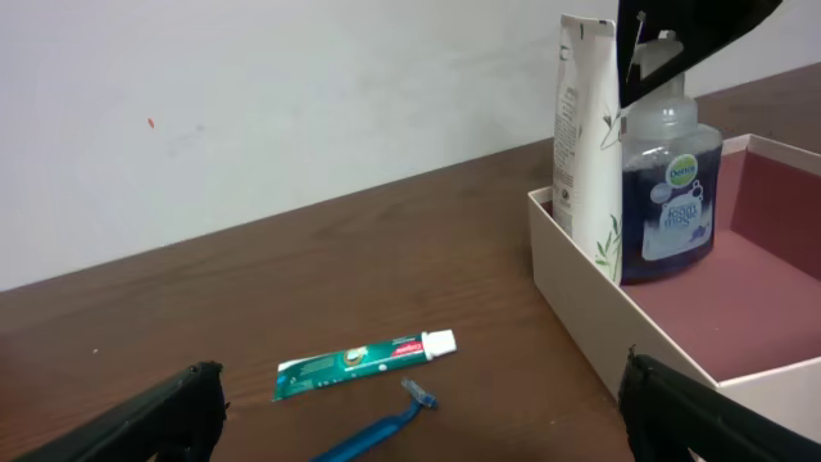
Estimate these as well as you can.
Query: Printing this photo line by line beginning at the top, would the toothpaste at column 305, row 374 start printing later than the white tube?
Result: Yes.
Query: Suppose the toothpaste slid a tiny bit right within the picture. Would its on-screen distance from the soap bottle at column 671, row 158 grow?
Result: No.
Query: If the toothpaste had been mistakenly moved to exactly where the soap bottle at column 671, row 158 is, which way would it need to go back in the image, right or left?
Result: Left.
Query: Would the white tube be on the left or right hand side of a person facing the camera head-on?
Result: Left.
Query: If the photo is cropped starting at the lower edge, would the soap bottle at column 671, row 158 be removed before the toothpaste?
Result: No.
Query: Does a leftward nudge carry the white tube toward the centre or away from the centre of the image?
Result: Toward the centre.
